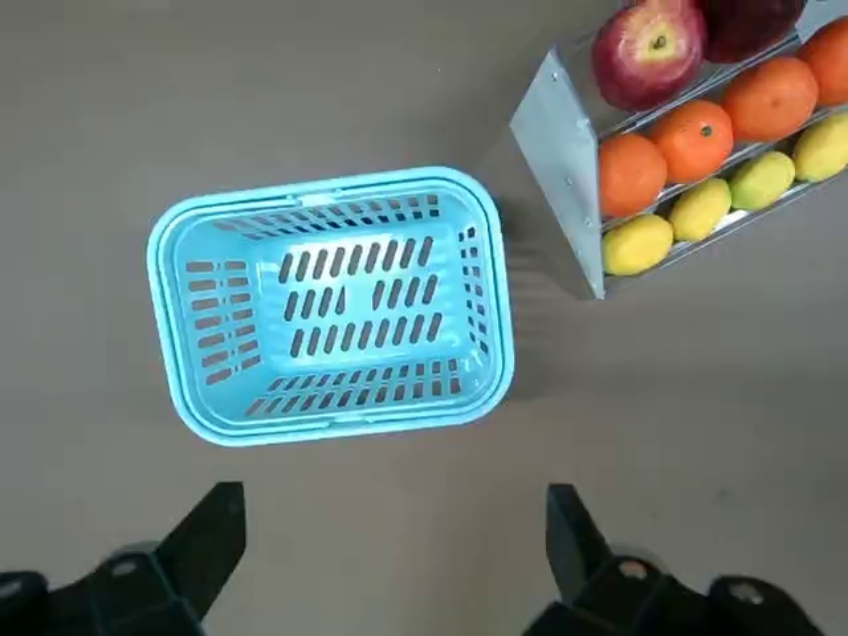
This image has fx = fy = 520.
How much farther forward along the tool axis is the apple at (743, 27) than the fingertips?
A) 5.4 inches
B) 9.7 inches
B) 9.7 inches
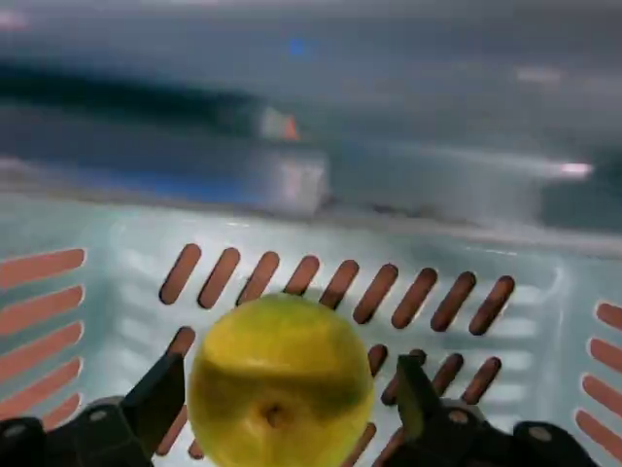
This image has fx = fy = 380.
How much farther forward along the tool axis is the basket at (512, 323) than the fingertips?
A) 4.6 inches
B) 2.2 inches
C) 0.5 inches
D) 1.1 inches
B) 2.2 inches
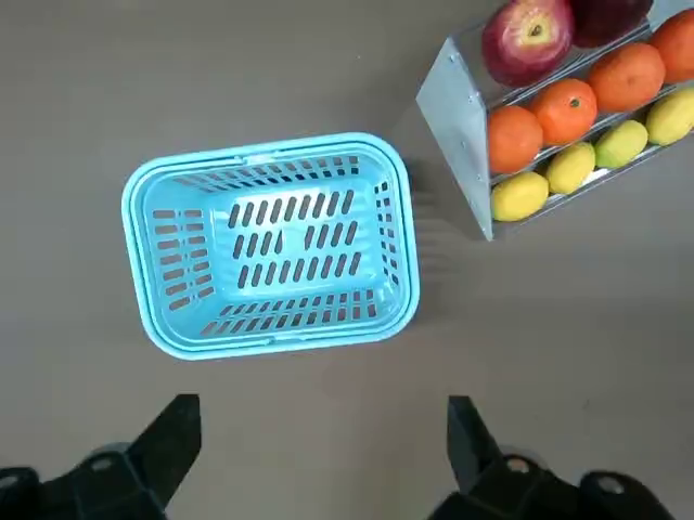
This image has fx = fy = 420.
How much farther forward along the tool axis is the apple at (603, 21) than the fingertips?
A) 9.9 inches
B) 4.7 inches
A) 9.9 inches
